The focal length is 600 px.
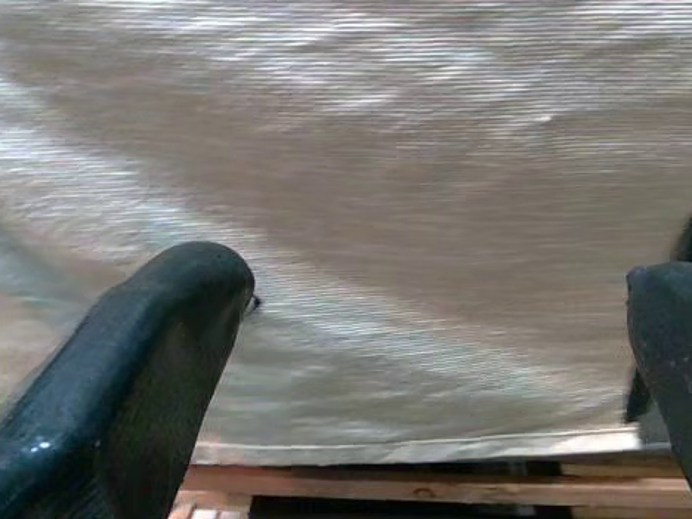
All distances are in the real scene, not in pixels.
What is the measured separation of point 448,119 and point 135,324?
14.9 cm

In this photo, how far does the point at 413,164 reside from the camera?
0.207 m

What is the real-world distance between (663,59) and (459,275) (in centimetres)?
10.6

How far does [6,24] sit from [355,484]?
255mm

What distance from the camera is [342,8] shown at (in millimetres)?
180

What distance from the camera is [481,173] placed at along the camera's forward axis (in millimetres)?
207

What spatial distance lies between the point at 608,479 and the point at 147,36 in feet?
0.964

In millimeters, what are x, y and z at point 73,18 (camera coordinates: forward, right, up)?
(191, -86, 77)

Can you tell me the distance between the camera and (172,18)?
0.612 ft

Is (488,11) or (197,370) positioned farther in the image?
(488,11)

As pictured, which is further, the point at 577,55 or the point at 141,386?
the point at 577,55

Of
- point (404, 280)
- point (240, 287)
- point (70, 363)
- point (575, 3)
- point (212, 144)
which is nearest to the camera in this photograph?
point (70, 363)

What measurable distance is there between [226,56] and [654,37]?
13.5cm

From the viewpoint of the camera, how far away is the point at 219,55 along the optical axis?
0.192 metres

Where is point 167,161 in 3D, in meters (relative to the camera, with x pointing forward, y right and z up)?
(0.217, -0.064, 0.035)

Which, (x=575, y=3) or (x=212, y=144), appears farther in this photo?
(x=212, y=144)

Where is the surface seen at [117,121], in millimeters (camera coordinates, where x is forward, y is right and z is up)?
(210, -79, 48)

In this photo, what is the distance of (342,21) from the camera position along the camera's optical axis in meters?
0.182

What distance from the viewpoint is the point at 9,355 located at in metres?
0.278

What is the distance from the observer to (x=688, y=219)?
220 mm

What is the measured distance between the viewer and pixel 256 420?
0.286m

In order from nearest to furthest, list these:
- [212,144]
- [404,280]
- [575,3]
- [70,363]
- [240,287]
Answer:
1. [70,363]
2. [240,287]
3. [575,3]
4. [212,144]
5. [404,280]

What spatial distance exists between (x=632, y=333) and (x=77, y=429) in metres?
0.084
